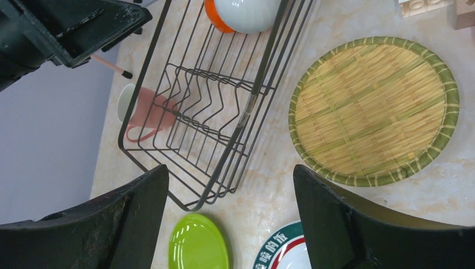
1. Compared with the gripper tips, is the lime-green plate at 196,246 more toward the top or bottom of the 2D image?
The lime-green plate at 196,246 is closer to the bottom edge than the gripper tips.
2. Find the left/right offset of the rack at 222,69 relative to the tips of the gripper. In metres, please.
0.026 metres to the left to line up with the rack at 222,69.
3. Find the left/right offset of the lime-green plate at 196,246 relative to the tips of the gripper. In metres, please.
0.068 metres to the left to line up with the lime-green plate at 196,246.
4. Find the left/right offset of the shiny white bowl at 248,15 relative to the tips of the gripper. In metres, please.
0.020 metres to the right to line up with the shiny white bowl at 248,15.
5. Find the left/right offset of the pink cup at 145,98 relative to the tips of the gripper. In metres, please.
0.170 metres to the left to line up with the pink cup at 145,98.
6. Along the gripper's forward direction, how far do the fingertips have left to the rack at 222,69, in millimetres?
Roughly 326 millimetres.
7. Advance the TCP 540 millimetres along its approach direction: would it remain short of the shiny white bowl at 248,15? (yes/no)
no
